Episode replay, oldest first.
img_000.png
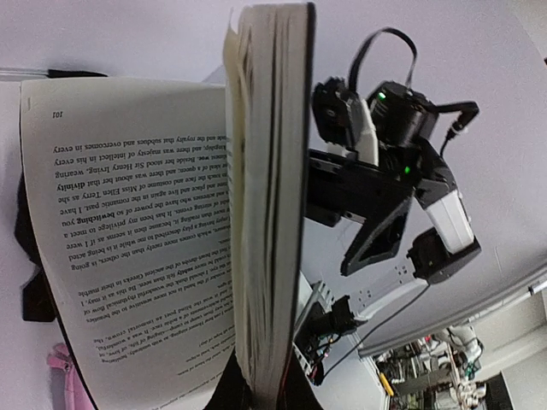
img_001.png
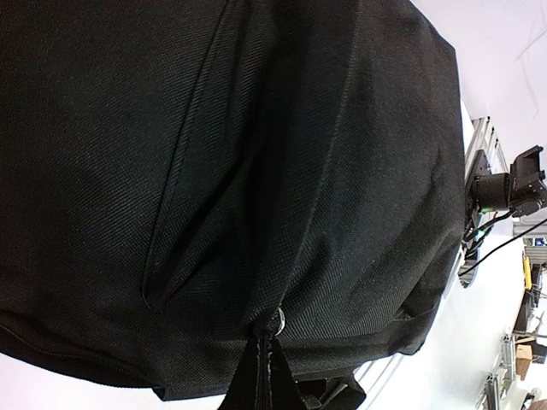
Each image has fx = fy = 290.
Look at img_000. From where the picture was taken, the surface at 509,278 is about 64 cm away.
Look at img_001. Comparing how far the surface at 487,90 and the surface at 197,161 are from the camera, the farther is the surface at 487,90.
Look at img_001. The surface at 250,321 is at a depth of 9 cm.
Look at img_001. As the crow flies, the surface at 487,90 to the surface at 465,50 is 9 cm.
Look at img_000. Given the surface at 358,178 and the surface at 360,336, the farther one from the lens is the surface at 360,336.
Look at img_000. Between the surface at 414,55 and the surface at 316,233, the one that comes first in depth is the surface at 414,55.
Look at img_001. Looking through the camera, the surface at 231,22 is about 11 cm away.
